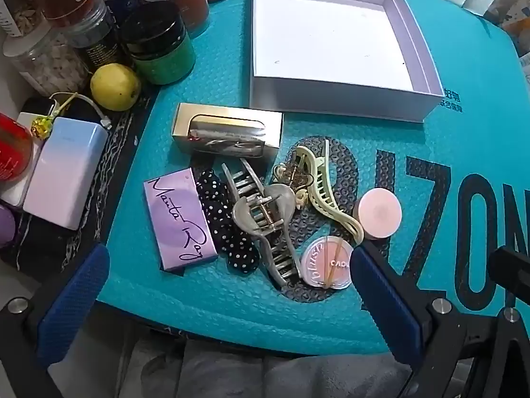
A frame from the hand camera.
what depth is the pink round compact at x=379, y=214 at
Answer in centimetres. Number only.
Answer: 25.6
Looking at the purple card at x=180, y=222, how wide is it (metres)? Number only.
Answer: 0.052
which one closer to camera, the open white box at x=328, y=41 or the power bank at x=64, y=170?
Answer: power bank
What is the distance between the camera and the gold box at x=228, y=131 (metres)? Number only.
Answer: 0.274
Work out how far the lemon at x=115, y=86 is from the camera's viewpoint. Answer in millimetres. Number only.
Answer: 300
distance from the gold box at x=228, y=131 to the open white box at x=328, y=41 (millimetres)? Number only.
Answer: 209
